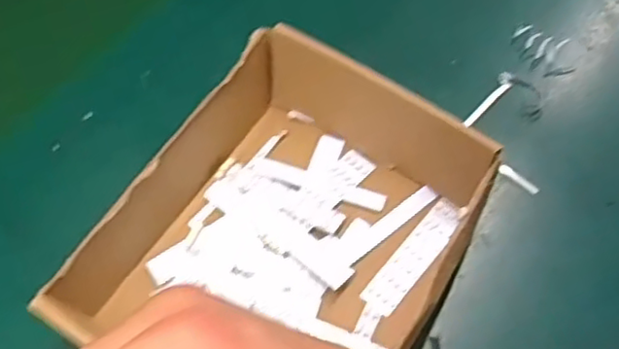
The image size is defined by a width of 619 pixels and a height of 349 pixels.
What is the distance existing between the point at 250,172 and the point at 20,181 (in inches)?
5.90

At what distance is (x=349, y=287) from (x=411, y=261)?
0.04 metres

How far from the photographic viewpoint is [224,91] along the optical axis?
1.392 ft

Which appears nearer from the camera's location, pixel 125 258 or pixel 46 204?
pixel 125 258

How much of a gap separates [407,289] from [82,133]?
0.811 feet

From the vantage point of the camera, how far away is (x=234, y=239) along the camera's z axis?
435 millimetres

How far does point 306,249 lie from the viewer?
0.43m

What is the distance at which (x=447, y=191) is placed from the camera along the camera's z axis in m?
0.44

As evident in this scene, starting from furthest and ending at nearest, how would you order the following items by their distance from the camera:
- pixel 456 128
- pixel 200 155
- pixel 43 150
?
pixel 43 150 → pixel 200 155 → pixel 456 128

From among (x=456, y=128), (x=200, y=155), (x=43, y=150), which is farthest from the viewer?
(x=43, y=150)

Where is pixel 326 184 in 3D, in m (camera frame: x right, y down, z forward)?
(0.013, 0.007, 0.454)

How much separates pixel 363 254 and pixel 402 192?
0.05 metres

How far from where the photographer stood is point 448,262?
0.37 metres

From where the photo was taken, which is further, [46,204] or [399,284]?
[46,204]

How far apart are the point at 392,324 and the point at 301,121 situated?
15.7 centimetres

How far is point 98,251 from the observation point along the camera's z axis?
38.5 cm

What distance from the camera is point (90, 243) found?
14.90 inches

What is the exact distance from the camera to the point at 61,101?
502 millimetres

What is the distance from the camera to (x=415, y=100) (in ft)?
1.32

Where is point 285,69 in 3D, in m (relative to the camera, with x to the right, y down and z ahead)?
(-0.014, -0.070, 0.453)

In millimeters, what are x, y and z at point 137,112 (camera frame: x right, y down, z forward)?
(-117, -43, 490)

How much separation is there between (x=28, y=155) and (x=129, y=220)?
12.9cm

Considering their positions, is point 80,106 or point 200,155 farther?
point 80,106
